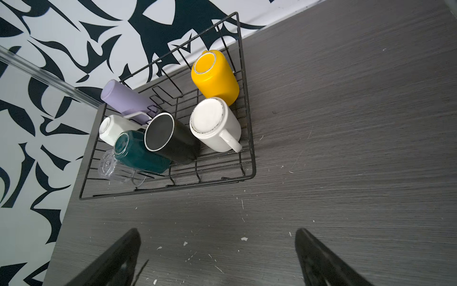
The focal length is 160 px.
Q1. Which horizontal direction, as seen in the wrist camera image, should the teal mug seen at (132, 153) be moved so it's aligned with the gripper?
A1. right

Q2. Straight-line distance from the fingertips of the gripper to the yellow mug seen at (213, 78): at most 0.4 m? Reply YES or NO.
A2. YES

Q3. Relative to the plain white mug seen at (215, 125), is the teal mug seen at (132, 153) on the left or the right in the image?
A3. left

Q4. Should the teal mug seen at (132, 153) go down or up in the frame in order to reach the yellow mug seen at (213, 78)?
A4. up

